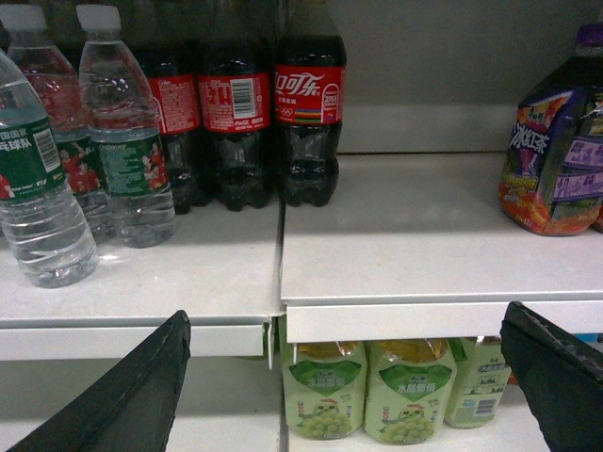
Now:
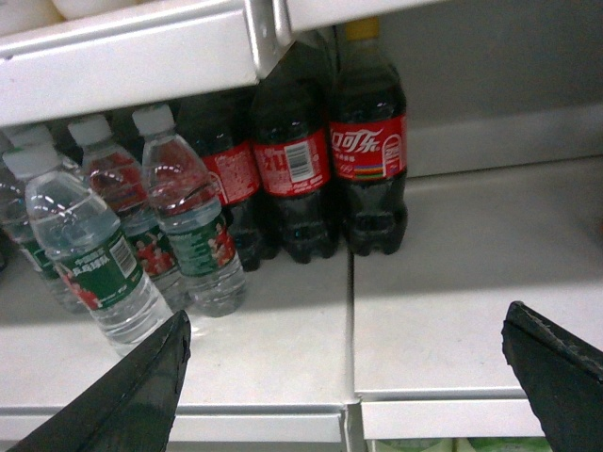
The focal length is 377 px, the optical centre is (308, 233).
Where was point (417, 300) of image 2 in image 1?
[343, 238]
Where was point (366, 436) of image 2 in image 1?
[288, 339]
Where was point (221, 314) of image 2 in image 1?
[145, 245]
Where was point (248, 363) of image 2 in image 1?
[171, 284]
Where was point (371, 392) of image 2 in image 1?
[297, 299]
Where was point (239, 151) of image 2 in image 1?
[184, 81]
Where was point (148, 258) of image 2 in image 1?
[71, 172]
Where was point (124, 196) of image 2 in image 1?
[54, 97]
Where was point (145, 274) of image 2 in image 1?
[67, 183]
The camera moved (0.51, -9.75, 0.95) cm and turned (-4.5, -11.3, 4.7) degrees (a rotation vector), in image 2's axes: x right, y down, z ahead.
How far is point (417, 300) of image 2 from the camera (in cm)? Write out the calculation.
Match in image 1: (343, 238)
Lens distortion: small
Without the rotation = (343, 238) rotated by (4.5, 11.3, -4.7) degrees = (420, 202)
Shift in y = 202 - 300 = -98 px
Pixels from centre = 202 - 233 = -31 px
Depth = (focal length * move down - pixels from centre * move ahead) / shift = (377 * (-9.75) - (-31) * 0.95) / (-98) = (-3675.75 - (-29.45)) / (-98) = -3646.3 / (-98) = 37.2 cm
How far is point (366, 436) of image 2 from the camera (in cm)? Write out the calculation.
Match in image 1: (288, 339)
Lens distortion: small
Without the rotation = (288, 339) rotated by (4.5, 11.3, -4.7) degrees = (370, 307)
Shift in y = 307 - 436 = -129 px
Pixels from centre = 307 - 233 = 74 px
Depth = (focal length * move down - pixels from centre * move ahead) / shift = (377 * (-9.75) - 74 * 0.95) / (-129) = (-3675.75 - 70.3) / (-129) = -3746.05 / (-129) = 29.0 cm
